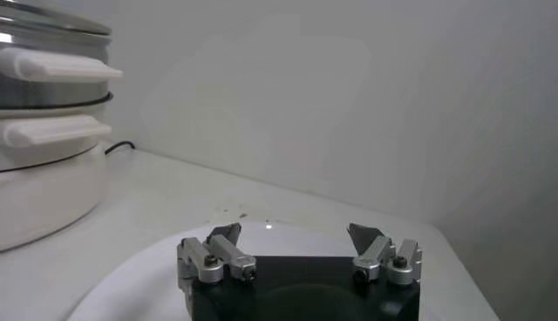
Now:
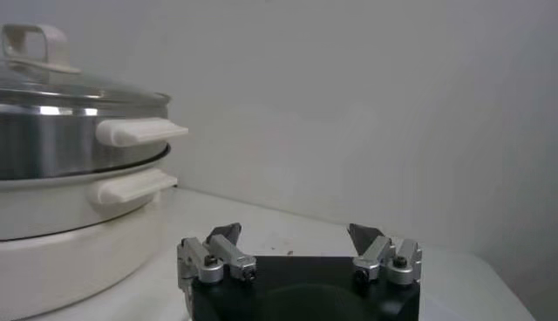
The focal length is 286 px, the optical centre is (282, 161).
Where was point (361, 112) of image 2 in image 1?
[326, 75]
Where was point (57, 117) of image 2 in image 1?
out of view
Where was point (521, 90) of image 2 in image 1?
[486, 58]
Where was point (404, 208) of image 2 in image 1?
[364, 176]
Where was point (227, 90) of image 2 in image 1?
[187, 46]
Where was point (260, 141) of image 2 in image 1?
[221, 103]
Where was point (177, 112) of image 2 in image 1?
[134, 68]
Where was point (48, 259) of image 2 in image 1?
out of view
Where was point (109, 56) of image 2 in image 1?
[57, 0]
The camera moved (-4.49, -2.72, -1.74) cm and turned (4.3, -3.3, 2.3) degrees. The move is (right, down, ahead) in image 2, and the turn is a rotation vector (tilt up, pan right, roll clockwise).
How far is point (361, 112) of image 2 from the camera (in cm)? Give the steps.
In image 1: (326, 75)
Lens distortion: small
Corrected for the turn = (326, 75) rotated by (-4.3, 3.3, -2.3) degrees = (339, 95)
Disparity in x = 339 - 361 = -22 px
Pixels from centre = 339 - 282 = 57 px
Depth = (focal length * move right - pixels from centre * move ahead) / disparity = (286 * (-4.49) - 57 * (-1.74)) / (-22) = (-1284.14 - (-99.18)) / (-22) = -1184.96 / (-22) = 53.9 cm
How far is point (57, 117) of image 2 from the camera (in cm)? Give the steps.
In image 1: out of view, so can't triangulate
Depth ~ 24.1 cm
